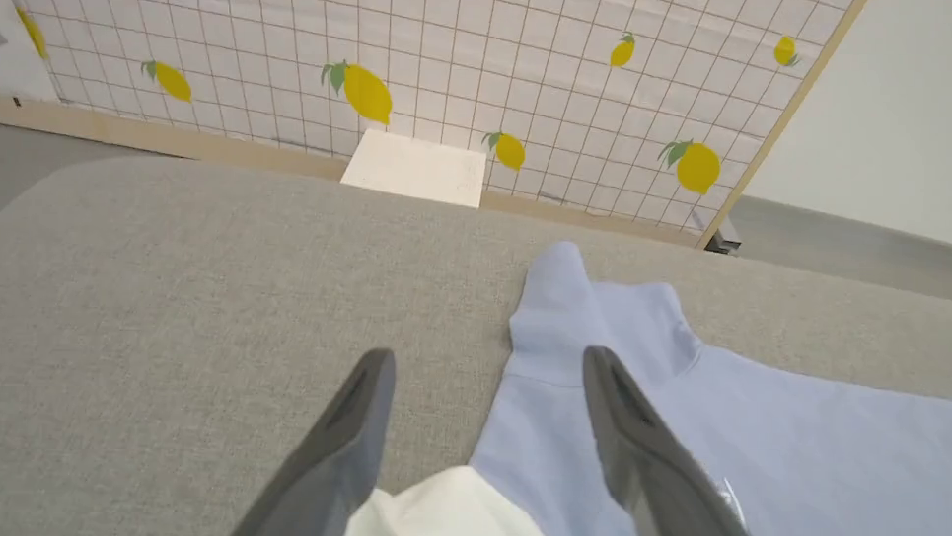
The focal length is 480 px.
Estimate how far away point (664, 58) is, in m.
0.726
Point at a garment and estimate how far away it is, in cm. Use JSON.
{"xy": [921, 500], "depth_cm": 27.0}
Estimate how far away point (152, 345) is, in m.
0.257
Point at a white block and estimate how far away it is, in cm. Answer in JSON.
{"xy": [400, 165], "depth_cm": 80.5}
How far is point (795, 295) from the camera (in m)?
0.392
